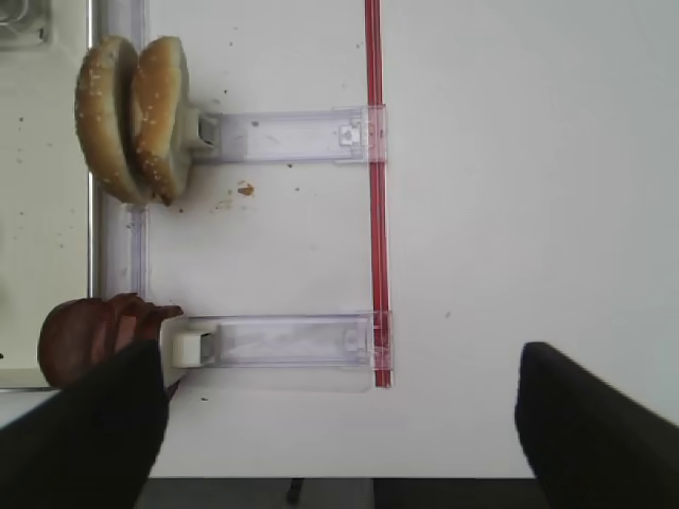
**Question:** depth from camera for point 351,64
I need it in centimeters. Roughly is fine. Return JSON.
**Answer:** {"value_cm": 35}

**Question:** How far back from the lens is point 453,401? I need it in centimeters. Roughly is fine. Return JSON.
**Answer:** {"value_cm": 33}

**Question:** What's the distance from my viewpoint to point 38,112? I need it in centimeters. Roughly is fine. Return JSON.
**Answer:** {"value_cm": 36}

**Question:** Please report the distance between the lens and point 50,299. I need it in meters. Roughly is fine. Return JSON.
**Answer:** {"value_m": 0.35}

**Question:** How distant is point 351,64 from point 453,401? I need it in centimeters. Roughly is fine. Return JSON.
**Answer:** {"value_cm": 23}

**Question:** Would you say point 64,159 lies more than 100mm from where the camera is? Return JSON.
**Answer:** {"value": true}

